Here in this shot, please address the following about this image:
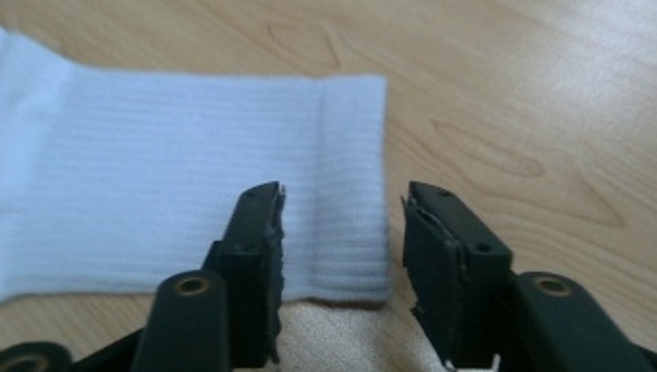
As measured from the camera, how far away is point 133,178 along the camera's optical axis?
12.2cm

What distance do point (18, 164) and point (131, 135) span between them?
35 millimetres

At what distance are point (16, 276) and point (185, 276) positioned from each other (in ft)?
0.238

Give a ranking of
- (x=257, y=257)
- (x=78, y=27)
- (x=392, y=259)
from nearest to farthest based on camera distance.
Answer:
(x=257, y=257) < (x=392, y=259) < (x=78, y=27)

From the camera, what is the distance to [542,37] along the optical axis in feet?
0.512

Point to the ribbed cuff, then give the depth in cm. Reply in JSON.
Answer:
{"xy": [353, 193], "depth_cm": 10.4}

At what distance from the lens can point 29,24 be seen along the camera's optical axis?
14.9 centimetres

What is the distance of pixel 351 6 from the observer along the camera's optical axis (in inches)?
6.26

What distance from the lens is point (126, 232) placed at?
4.53 inches

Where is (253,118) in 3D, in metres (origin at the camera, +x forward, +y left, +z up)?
(0.133, 0.024, 0.021)

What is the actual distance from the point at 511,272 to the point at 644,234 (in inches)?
3.09

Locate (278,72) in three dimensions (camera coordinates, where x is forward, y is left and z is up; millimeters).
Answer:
(144, 17, 39)

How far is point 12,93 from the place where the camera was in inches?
5.30

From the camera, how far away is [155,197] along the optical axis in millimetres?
120

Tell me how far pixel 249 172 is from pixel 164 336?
0.072m

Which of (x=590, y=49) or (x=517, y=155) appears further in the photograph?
(x=590, y=49)

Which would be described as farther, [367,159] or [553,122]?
[553,122]

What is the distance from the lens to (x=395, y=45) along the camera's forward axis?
151 mm
